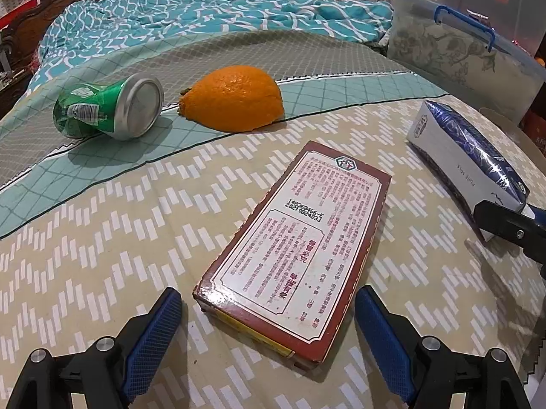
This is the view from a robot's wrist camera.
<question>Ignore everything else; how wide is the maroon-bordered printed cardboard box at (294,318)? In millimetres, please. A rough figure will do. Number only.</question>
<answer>58</answer>
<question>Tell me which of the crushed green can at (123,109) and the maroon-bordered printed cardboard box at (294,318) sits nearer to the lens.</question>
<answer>maroon-bordered printed cardboard box</answer>
